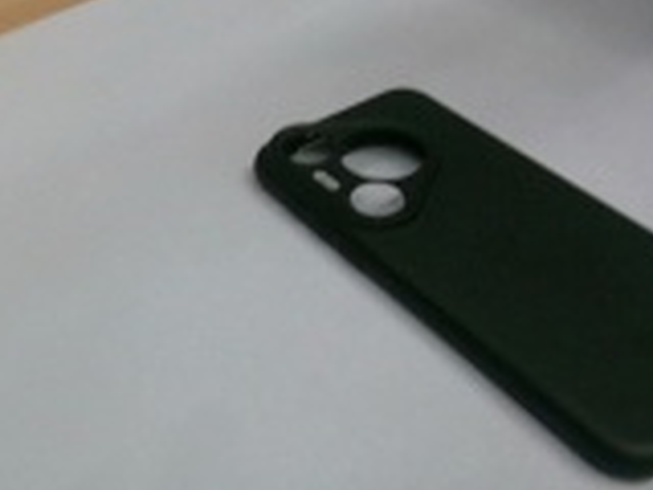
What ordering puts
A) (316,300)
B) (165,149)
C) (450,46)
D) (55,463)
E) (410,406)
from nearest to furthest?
1. (55,463)
2. (410,406)
3. (316,300)
4. (165,149)
5. (450,46)

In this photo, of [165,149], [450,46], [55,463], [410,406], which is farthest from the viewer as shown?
[450,46]

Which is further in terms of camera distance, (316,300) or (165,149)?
(165,149)

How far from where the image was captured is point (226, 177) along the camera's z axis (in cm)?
31.8

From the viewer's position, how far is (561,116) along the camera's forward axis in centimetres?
35.3

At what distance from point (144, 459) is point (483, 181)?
0.15 meters

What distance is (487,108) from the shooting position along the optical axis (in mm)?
355

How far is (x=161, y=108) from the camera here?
349 millimetres

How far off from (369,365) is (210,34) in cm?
19.8

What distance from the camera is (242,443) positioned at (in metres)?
0.23

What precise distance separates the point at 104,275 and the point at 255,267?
0.05 metres

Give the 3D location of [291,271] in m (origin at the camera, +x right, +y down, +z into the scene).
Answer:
(-0.012, 0.008, 0.283)

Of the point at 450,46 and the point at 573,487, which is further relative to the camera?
the point at 450,46

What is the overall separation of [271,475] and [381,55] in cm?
21.1

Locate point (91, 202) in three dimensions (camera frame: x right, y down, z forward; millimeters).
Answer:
(-83, -15, 305)

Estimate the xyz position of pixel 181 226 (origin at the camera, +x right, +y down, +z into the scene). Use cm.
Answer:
(-4.9, -0.6, 29.7)

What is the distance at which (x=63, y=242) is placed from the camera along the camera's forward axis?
0.946ft

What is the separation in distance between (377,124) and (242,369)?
0.11 metres

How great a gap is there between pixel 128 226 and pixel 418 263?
0.10 meters

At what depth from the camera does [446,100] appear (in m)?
0.36

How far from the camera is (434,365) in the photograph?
0.26 metres

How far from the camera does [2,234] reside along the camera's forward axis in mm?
291
